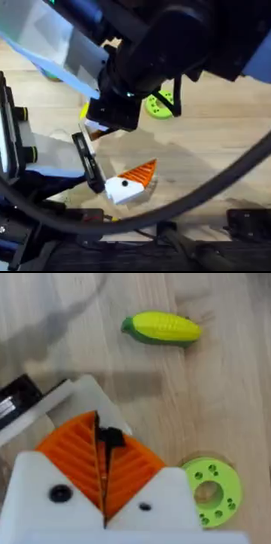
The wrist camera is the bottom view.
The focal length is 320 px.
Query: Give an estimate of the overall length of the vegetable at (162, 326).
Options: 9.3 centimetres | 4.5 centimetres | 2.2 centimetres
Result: 9.3 centimetres
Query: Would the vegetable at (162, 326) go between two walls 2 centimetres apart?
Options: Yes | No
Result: No
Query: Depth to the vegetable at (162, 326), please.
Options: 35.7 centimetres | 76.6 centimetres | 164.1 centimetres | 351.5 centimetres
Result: 35.7 centimetres
